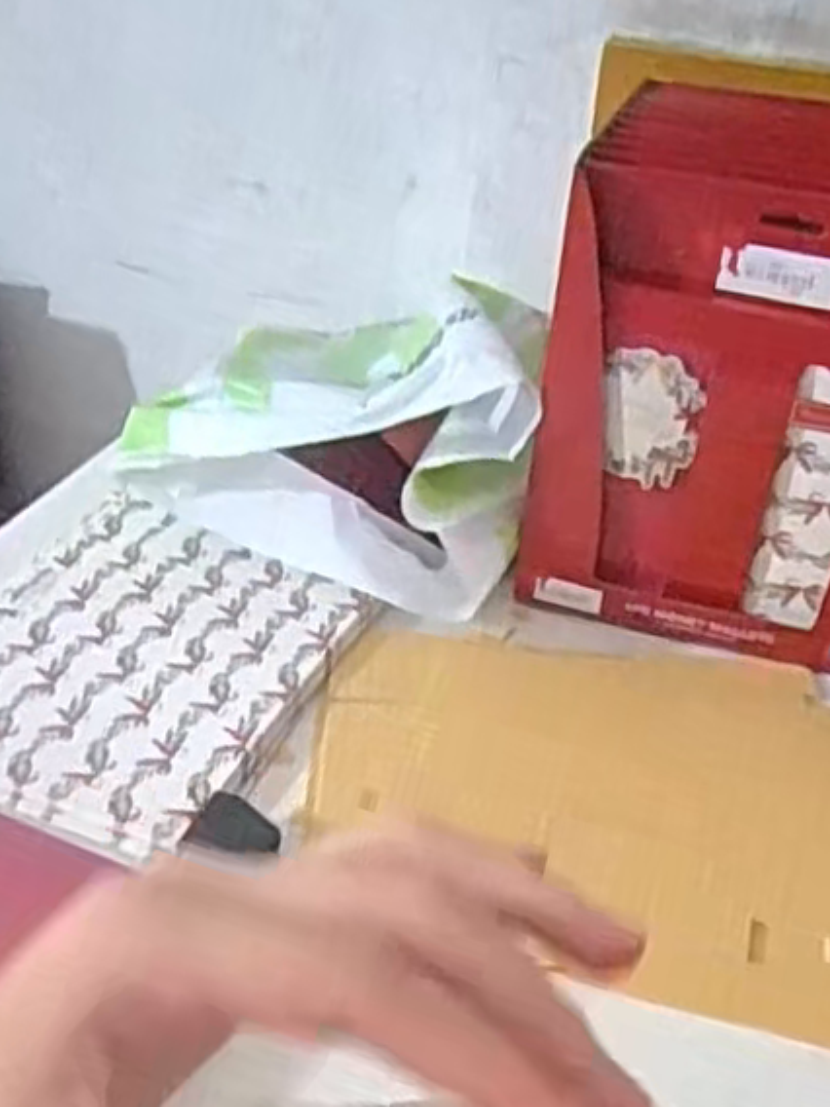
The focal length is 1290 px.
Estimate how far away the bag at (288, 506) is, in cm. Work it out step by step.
Edges: (116, 447), (531, 447)
True span ≈ 25.1 cm
Span in the image = 531 - 116 = 415 px
Depth = focal length × true span / span in the image = 1290 × 25.1 / 415 = 78.0 cm
